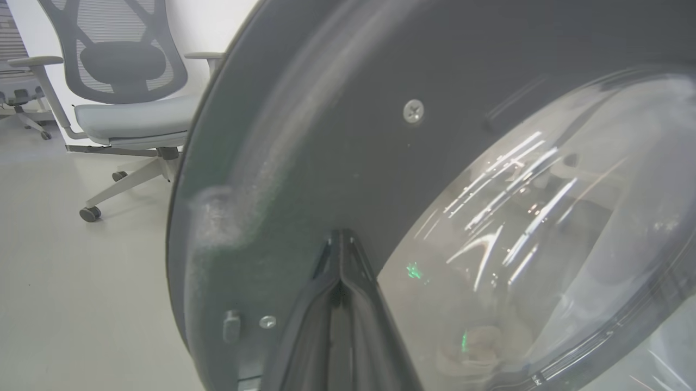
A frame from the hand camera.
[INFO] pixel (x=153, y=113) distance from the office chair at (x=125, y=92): 35.7 cm
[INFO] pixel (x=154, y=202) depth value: 107.0 cm
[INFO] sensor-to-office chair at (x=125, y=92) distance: 109.4 cm
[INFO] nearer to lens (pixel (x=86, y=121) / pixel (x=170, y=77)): Pixel (x=86, y=121)
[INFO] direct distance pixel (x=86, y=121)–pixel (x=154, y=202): 37.9 cm
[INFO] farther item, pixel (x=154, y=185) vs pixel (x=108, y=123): Pixel (x=154, y=185)
